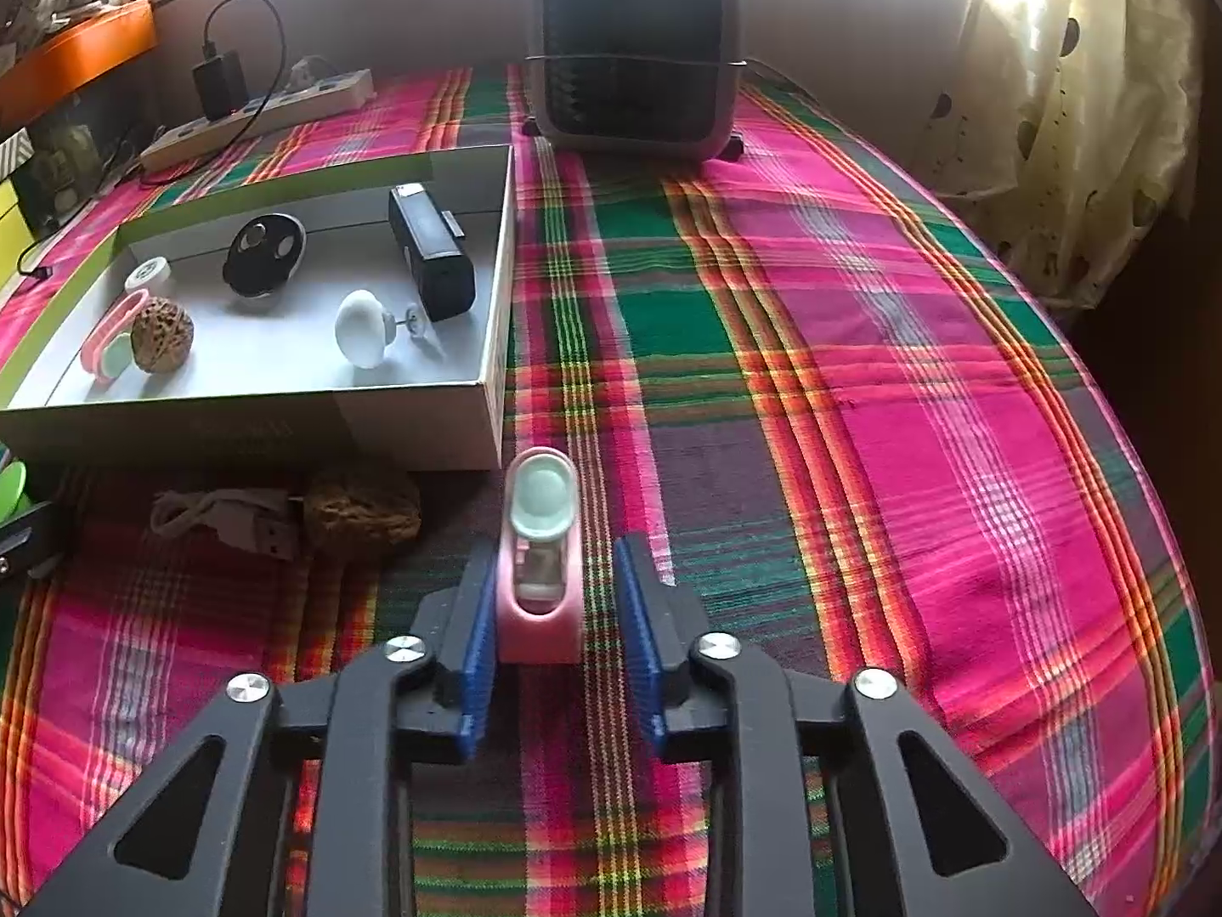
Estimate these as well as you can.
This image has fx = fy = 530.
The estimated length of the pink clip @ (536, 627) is 49 mm.
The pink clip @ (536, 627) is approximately 17 mm in width.
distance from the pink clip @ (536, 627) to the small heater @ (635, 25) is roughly 273 mm
